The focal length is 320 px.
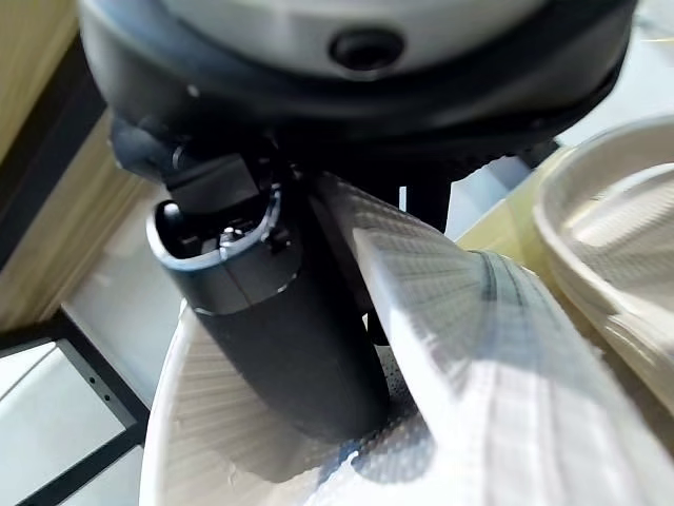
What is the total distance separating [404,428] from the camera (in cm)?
7.3

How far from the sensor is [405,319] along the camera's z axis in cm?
5.3

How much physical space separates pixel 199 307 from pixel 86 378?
83.4 centimetres

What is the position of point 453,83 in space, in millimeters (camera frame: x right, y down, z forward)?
(18, -27, 49)

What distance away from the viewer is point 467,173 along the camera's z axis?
0.244ft

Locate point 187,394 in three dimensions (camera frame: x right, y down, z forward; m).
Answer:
(-0.042, 0.037, 0.090)

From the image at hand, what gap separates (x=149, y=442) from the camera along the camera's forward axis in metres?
0.09

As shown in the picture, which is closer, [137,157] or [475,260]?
[137,157]

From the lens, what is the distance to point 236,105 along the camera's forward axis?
2.00 inches

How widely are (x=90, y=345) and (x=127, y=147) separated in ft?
2.73

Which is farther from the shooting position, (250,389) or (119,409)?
(119,409)

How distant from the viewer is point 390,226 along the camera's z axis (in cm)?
7.0

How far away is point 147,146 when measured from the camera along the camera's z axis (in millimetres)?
60

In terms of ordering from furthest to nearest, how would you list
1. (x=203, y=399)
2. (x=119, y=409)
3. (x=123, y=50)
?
(x=119, y=409) → (x=203, y=399) → (x=123, y=50)

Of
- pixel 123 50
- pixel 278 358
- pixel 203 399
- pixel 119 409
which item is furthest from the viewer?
pixel 119 409

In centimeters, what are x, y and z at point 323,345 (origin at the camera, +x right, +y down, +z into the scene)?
(-0.3, 1.8, 6.9)

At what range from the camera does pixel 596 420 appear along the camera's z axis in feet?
0.16

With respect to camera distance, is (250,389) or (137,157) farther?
(250,389)

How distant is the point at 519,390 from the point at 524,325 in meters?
0.02

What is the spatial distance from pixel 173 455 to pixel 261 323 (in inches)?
2.14

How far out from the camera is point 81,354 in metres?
0.69

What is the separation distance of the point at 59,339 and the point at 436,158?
89.5 centimetres

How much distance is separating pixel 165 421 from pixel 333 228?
71 millimetres
